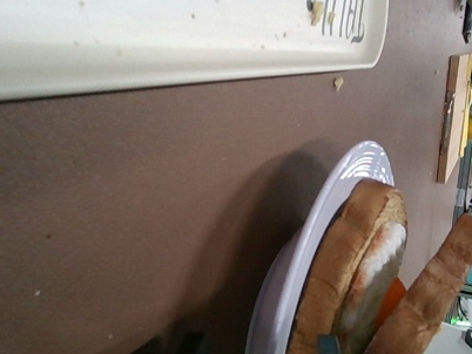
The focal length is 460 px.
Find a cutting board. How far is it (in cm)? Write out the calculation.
Position in the image: (459, 63)
Endpoints: (448, 179), (463, 54)
Size in pixels = sqrt((463 - 448)^2 + (179 - 54)^2) = 126 px
True size: about 24.1 cm
Depth = focal length * true size / size in pixels = 460 * 24.1 / 126 = 88.0 cm
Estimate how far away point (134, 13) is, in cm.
12.2
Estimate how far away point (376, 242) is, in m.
0.230
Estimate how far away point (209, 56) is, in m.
0.155
